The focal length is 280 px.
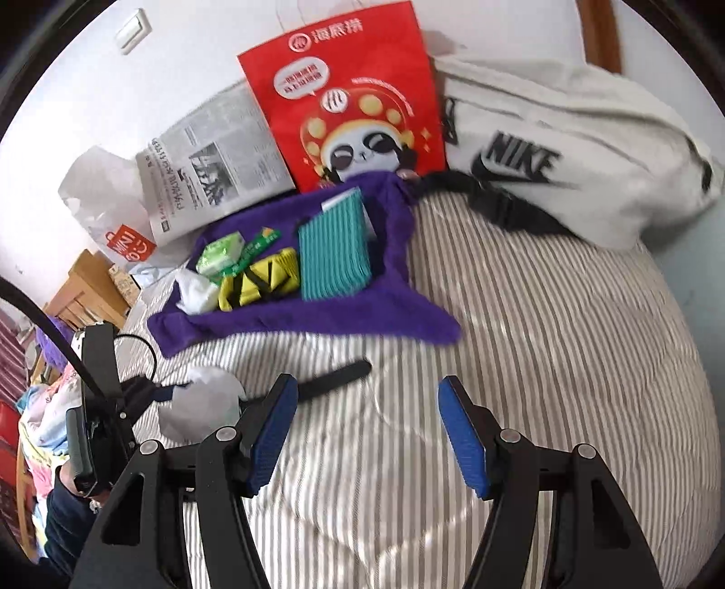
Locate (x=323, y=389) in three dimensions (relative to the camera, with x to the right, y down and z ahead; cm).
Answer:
(-3.9, 7.1, 23.3)

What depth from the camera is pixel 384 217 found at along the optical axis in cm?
32.8

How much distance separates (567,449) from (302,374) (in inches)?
9.25

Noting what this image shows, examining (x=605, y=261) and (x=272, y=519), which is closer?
(x=272, y=519)

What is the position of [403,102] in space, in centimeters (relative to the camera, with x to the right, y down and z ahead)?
(4.4, -25.7, 27.8)

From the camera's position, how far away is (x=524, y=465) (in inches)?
2.34

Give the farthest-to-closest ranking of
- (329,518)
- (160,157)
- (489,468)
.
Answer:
(160,157) > (329,518) > (489,468)

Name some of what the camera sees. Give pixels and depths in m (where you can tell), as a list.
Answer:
- red panda bag (358, 95): 0.276 m
- white Nike bag (566, 150): 0.192 m
- striped cover (566, 362): 0.184 m
- newspaper (213, 163): 0.348 m
- white plastic bag (103, 200)
- strap (335, 375): 0.238 m

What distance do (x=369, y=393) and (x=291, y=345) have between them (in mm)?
99

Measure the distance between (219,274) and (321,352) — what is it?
0.219 m

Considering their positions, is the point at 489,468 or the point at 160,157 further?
the point at 160,157

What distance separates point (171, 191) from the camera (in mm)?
364

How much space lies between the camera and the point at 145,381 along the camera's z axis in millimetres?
222

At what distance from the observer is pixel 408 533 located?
14.6cm

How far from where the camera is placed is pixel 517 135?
228 mm

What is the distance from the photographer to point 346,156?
0.343 m

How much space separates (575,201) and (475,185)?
123 millimetres

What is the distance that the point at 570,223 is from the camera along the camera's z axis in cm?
24.0
